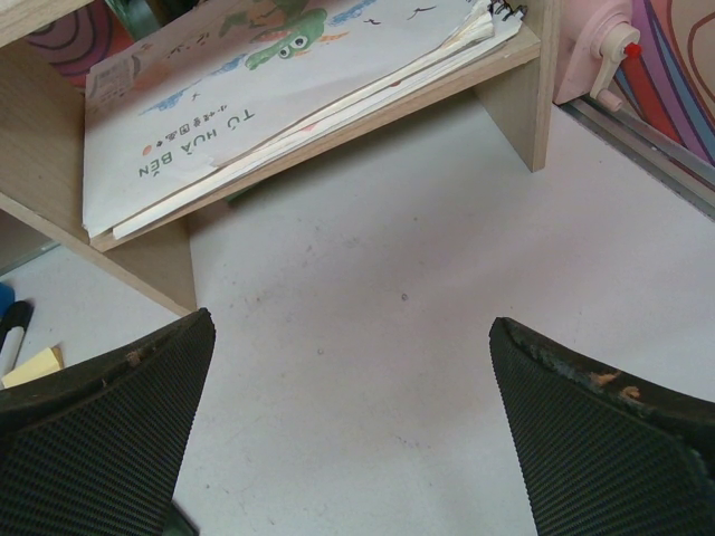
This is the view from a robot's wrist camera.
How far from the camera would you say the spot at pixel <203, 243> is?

43.0 cm

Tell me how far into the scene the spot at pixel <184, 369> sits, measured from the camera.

12.4 cm

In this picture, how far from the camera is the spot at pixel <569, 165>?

36.0 cm

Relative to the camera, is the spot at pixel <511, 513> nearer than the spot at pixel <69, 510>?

no

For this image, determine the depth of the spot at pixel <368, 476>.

29.3 cm

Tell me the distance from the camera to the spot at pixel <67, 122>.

32.0 cm

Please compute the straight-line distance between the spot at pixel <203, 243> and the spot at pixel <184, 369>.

32.7 cm

